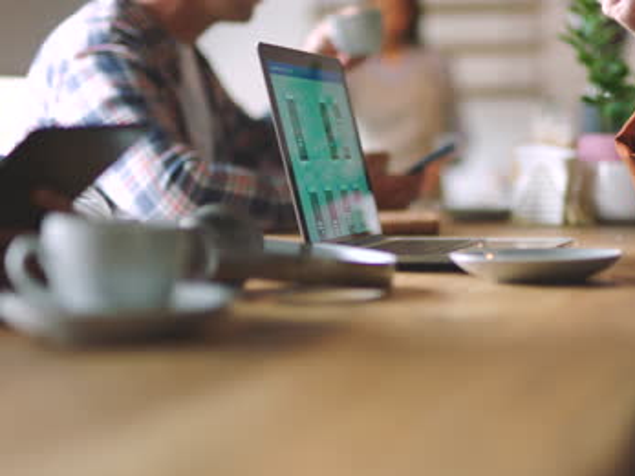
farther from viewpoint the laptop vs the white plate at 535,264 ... the laptop
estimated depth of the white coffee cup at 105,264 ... 879 mm
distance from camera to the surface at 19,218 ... 1023 mm
